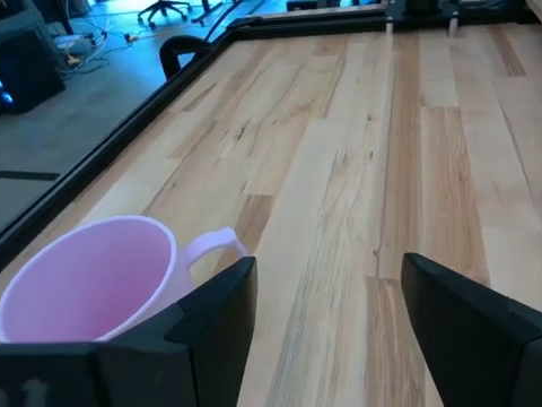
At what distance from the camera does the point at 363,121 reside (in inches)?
17.06

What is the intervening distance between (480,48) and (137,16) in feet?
16.158

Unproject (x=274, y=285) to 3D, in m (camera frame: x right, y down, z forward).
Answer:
(0.003, 0.061, 0.274)

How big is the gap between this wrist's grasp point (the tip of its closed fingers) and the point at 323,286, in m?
0.163

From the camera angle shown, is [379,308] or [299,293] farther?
[299,293]

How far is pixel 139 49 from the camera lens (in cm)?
379.3

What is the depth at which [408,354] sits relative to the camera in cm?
21.6

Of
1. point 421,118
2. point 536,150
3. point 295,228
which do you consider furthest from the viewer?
point 421,118

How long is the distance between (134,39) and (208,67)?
150.78 inches

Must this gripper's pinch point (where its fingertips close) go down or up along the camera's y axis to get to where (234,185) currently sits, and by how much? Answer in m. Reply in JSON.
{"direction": "up", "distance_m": 0.038}

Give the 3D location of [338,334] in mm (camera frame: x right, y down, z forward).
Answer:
(44, 85, 235)

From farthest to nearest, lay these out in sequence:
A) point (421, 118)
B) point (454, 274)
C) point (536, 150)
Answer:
point (421, 118) → point (536, 150) → point (454, 274)

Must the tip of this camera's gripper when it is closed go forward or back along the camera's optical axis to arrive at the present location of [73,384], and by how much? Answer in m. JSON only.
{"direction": "back", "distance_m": 0.071}

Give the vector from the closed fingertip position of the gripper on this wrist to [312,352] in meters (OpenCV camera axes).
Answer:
(0.009, 0.074, 0.121)

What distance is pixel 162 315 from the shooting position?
69 mm

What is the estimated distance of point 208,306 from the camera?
0.239 feet

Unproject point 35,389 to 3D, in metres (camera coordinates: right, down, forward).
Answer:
(-0.024, 0.019, 0.038)

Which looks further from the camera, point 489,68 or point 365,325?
point 489,68

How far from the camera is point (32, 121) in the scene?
2778mm

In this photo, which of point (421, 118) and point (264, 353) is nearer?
point (264, 353)

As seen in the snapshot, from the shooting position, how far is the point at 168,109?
0.550 meters

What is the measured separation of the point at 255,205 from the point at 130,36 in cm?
427.4

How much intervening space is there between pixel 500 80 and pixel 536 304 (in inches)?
13.48

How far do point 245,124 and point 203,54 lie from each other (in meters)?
0.279

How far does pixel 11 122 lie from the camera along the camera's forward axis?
111.79 inches

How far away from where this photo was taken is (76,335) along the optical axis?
0.216m

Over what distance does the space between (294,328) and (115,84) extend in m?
3.328
